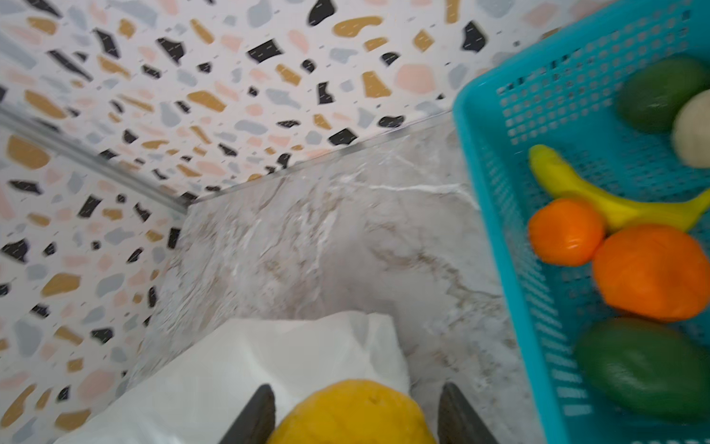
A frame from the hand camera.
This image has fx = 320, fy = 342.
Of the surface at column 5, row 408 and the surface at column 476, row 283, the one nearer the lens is the surface at column 476, row 283.
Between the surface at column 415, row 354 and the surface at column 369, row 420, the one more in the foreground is the surface at column 369, row 420.
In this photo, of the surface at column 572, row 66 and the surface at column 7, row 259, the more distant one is the surface at column 7, row 259.
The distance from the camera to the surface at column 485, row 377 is 13 inches.
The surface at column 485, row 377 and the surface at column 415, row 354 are 3 inches apart.
